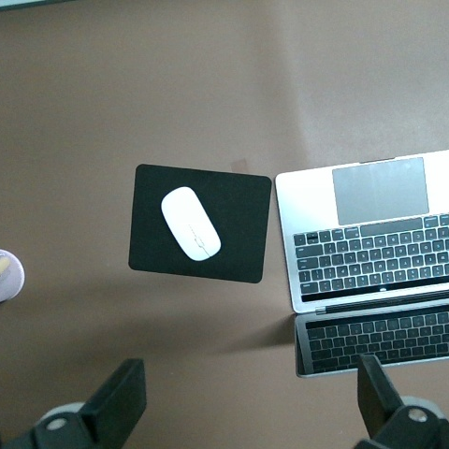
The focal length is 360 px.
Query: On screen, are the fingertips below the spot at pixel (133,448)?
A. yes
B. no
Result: B
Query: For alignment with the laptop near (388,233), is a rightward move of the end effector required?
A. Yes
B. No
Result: A
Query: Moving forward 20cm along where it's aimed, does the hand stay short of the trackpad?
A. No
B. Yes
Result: B
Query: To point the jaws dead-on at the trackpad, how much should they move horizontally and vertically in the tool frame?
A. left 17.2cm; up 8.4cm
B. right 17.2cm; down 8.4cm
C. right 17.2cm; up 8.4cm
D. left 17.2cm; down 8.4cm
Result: C
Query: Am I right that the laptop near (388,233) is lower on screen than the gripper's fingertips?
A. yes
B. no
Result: B
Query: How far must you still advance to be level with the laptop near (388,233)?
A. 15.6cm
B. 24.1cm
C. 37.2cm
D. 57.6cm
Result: C
